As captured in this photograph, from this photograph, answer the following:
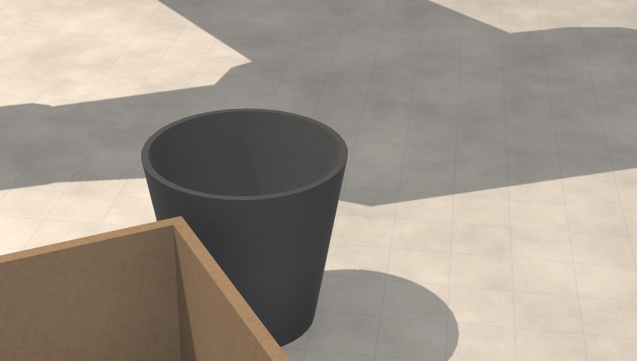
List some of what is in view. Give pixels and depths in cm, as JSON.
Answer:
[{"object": "cup", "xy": [255, 229], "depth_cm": 43.4}]

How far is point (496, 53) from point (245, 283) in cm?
41.1

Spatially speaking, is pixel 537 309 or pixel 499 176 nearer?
pixel 537 309

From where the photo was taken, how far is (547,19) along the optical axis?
0.873 metres

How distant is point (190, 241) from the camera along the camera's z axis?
413 mm

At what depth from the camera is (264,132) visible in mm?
502

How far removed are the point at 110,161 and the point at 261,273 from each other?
219 mm

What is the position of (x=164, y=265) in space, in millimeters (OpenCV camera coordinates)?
(-61, 34, 430)

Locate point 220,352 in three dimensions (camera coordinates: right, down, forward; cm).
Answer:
(-3.6, 6.3, 39.9)

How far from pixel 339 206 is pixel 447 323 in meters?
0.119

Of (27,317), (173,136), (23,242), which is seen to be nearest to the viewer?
(27,317)

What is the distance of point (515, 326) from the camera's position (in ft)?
1.626

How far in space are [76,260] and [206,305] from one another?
53 mm

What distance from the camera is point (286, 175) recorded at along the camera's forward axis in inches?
19.89

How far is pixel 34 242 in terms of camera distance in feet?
1.820

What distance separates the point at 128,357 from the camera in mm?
442

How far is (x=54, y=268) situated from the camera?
0.409 m

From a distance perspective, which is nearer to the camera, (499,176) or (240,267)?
(240,267)
